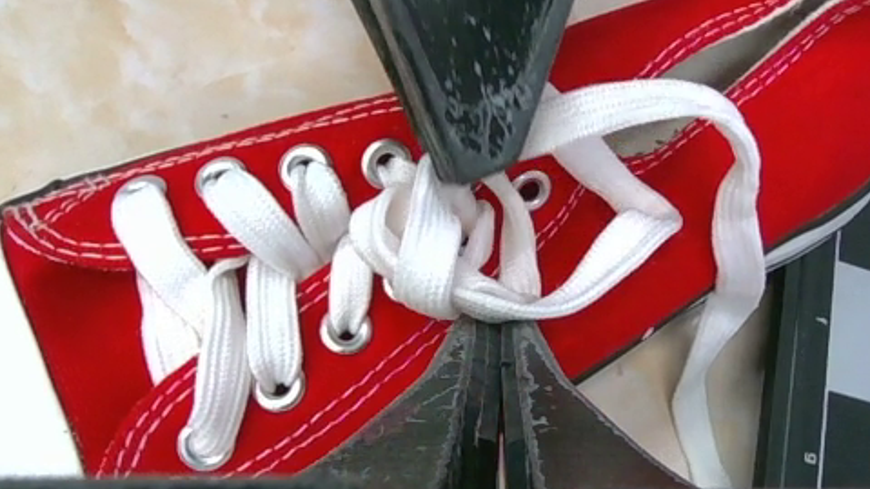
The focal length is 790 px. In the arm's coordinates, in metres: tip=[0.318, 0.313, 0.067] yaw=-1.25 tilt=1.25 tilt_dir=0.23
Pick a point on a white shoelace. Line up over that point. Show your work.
White shoelace: pixel (415, 237)
Spot straight below the gripper: (450, 373)
Offset right in the picture ≈ -0.018 m
Offset up in the picture ≈ 0.011 m
Picture right, in the arm's axes = (cos(yaw), sin(yaw)) = (cos(-1.25), sin(-1.25)) = (0.315, -0.949)
Picture up, in the arm's axes = (-sin(yaw), cos(yaw)) = (0.949, 0.315)
Move = offset right · picture right + offset up · picture up = -0.018 · (0.315, -0.949) + 0.011 · (0.949, 0.315) = (0.005, 0.021) m
Goal = tip + move = (0.318, 0.313) + (0.005, 0.021) = (0.323, 0.334) m
Length of the move = √(0.005² + 0.021²) = 0.022 m
Lined up before moving (within 0.02 m)? 0.022 ≥ 0.02, so no
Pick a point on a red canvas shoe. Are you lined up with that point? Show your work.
Red canvas shoe: pixel (164, 326)
Spot straight below the gripper: (450, 373)
Offset right in the picture ≈ -0.060 m
Offset up in the picture ≈ -0.001 m
Picture right, in the arm's axes = (cos(yaw), sin(yaw)) = (cos(-1.25), sin(-1.25)) = (0.315, -0.949)
Picture up, in the arm's axes = (-sin(yaw), cos(yaw)) = (0.949, 0.315)
Move = offset right · picture right + offset up · picture up = -0.060 · (0.315, -0.949) + (-0.001) · (0.949, 0.315) = (-0.020, 0.057) m
Goal = tip + move = (0.318, 0.313) + (-0.020, 0.057) = (0.298, 0.370) m
Length of the move = √((-0.020)² + 0.057²) = 0.060 m
Lined up (within 0.02 m)? 0.060 ≥ 0.02, so no
